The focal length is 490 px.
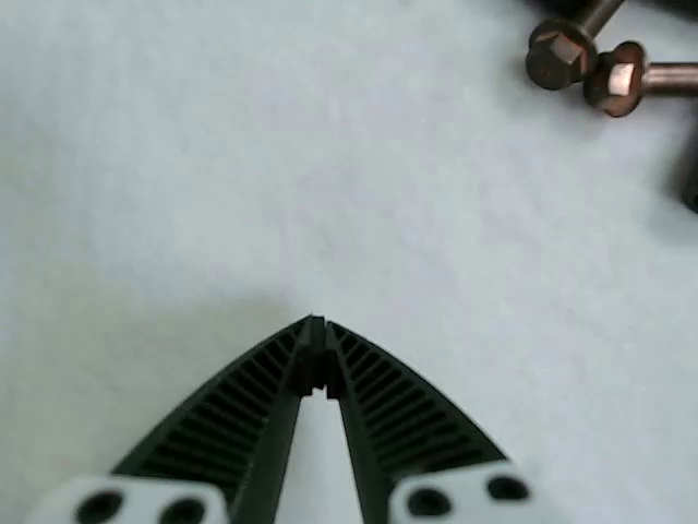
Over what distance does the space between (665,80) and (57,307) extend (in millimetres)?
182

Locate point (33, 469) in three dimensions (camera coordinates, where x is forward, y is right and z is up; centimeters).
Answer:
(13.7, -8.8, -5.8)

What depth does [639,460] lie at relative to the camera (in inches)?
5.22

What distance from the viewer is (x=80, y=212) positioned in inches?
5.78

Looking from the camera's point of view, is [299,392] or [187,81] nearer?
[299,392]

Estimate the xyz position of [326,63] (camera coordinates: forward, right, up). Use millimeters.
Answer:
(151, -7, 60)

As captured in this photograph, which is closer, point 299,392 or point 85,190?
point 299,392

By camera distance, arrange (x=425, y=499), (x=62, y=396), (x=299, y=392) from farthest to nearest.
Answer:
(x=62, y=396) → (x=299, y=392) → (x=425, y=499)

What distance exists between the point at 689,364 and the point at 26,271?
0.625 feet

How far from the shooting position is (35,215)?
14.7 cm

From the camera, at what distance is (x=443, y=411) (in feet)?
0.311

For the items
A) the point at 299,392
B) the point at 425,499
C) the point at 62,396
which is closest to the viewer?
the point at 425,499

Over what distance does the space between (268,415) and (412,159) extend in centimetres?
8.6

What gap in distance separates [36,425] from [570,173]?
16.9 cm

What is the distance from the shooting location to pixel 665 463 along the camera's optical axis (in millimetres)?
132

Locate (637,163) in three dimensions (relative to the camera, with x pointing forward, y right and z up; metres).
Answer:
(0.144, 0.084, 0.029)

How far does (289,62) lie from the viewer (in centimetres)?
15.2

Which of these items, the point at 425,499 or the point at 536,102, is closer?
the point at 425,499

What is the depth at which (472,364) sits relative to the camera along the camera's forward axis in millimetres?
138

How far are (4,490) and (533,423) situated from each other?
14.8 cm

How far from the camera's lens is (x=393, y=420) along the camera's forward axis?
9.3 centimetres

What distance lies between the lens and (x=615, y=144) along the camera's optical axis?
14.5 centimetres

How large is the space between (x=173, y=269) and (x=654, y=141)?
146 mm
